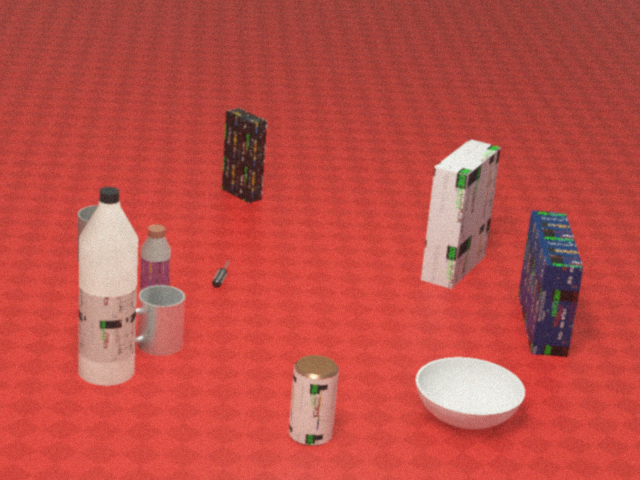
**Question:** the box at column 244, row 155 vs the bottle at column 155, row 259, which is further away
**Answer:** The box

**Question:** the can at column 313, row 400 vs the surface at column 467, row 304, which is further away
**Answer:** The surface at column 467, row 304

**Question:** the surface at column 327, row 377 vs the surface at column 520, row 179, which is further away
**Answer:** The surface at column 520, row 179

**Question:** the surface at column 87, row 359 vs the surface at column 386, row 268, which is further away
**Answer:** The surface at column 386, row 268

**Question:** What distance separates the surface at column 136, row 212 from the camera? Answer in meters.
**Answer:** Approximately 2.77m

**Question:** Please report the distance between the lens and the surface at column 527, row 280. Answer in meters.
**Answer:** Approximately 2.48m

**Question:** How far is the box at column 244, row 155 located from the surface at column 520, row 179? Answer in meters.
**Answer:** Approximately 0.65m

